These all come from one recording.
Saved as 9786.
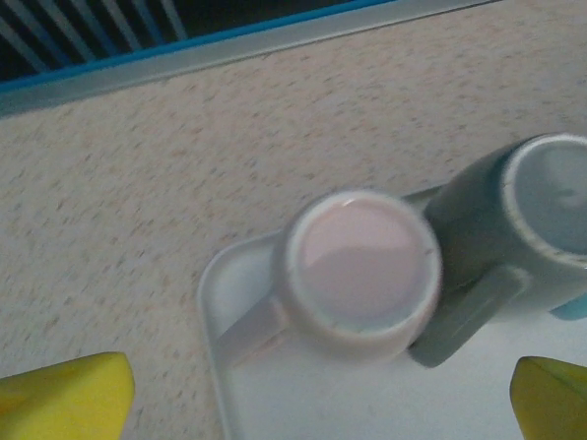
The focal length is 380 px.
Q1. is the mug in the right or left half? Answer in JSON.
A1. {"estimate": "right"}

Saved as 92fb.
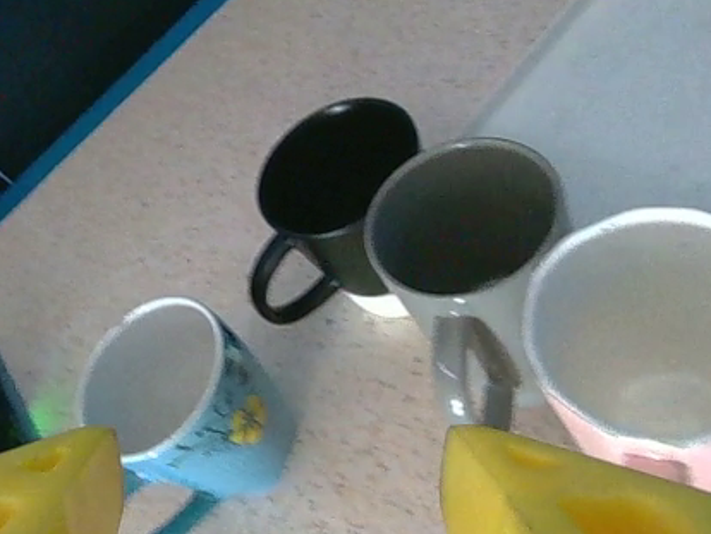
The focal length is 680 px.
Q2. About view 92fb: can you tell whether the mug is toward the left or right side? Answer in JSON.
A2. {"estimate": "left"}

